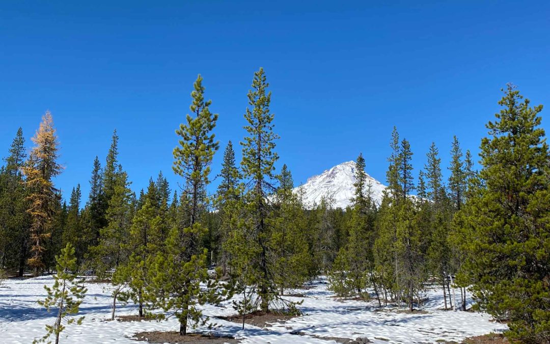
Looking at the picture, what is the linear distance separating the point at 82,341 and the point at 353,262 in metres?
27.7

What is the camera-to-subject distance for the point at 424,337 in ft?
56.6

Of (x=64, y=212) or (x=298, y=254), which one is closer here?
(x=298, y=254)

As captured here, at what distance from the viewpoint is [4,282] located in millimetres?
33469

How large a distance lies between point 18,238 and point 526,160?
5409 centimetres

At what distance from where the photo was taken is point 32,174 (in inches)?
1527

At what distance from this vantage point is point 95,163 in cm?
7475

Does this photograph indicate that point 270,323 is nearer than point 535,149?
No

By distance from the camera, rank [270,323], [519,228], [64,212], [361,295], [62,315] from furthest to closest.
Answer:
[64,212]
[361,295]
[270,323]
[519,228]
[62,315]

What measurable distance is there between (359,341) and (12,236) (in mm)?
41748

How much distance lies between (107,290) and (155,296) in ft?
66.3

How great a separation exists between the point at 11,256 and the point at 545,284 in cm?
5495

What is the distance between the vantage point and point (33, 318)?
17.5m

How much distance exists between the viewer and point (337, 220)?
210 ft

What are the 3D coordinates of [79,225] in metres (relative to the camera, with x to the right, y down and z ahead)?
(-26.29, 7.18, 46.00)

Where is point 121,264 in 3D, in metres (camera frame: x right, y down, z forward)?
(-9.14, 5.50, 20.45)

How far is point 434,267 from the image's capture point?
31.7 meters

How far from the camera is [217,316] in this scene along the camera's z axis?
2164cm

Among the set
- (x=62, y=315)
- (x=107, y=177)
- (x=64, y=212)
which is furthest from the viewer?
(x=64, y=212)

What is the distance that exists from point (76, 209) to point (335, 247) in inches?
2017

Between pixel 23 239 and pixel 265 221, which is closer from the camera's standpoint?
pixel 265 221

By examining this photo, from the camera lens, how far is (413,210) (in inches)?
1062

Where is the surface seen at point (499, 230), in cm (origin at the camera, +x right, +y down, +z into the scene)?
(874, 226, 1332)
